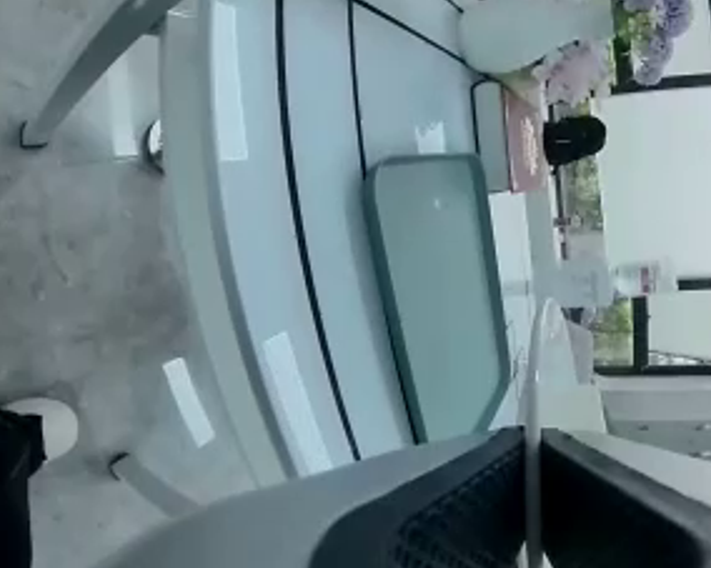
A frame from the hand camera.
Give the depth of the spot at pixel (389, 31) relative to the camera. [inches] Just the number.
12.6
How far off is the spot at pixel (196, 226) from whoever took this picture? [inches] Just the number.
8.9
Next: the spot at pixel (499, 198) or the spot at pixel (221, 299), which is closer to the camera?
spot at pixel (221, 299)
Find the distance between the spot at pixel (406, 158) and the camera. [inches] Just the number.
13.1
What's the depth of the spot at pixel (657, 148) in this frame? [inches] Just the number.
86.8
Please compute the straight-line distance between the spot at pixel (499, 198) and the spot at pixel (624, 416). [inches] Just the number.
114.1
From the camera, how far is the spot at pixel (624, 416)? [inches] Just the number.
95.5
